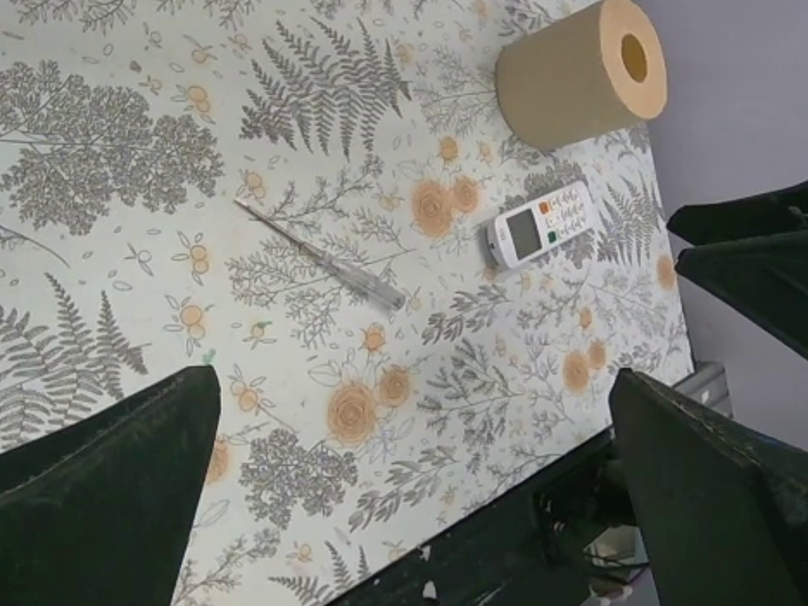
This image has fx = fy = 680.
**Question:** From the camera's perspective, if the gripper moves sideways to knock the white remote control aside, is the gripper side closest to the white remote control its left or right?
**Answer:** right

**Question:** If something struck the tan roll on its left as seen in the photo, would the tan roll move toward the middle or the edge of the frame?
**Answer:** the edge

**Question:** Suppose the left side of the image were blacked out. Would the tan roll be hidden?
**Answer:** no

